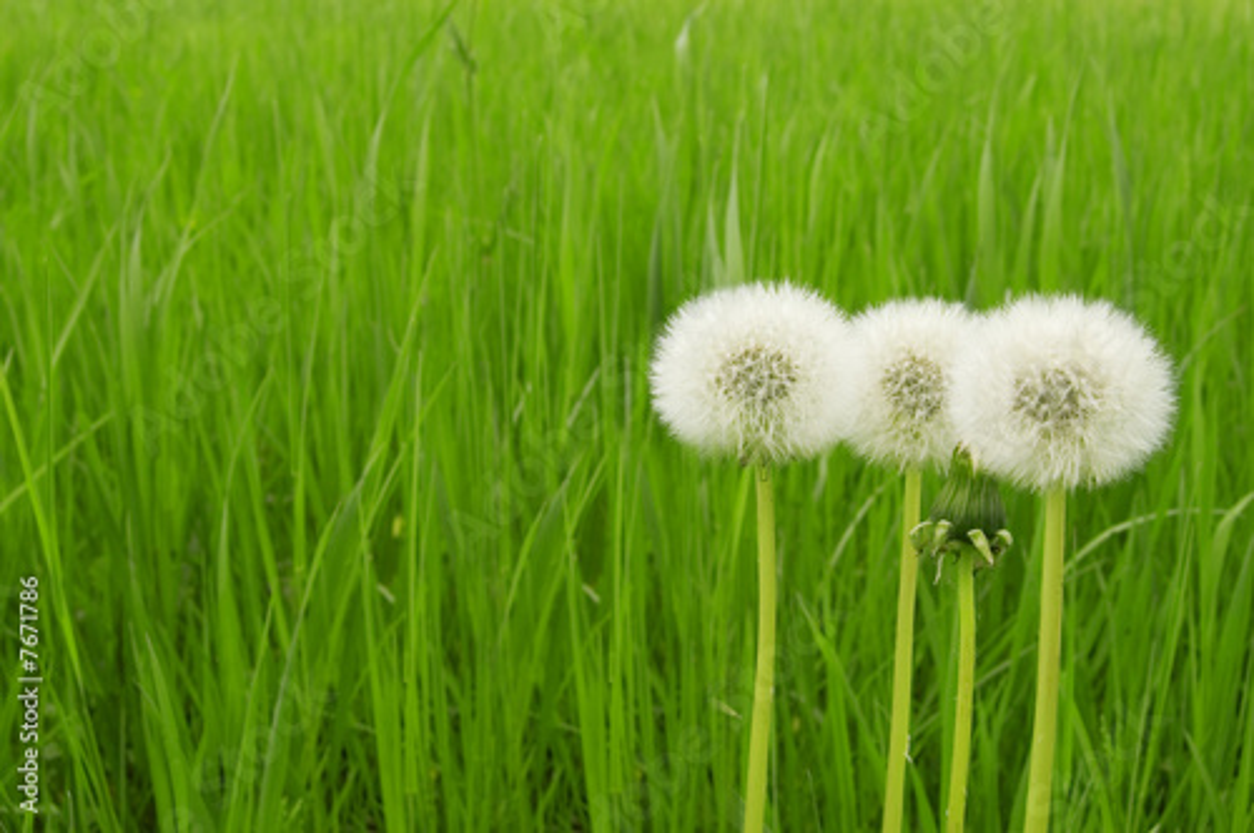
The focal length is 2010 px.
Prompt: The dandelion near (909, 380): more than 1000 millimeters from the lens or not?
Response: No.

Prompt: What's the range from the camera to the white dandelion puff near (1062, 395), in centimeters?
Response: 44.5 centimeters.

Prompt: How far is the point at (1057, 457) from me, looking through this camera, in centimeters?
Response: 44.1 centimeters.

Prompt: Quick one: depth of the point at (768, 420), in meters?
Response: 0.476 meters.

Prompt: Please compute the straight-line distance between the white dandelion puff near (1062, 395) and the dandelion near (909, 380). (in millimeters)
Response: 53 millimeters.

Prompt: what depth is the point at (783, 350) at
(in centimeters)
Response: 48.4 centimeters.

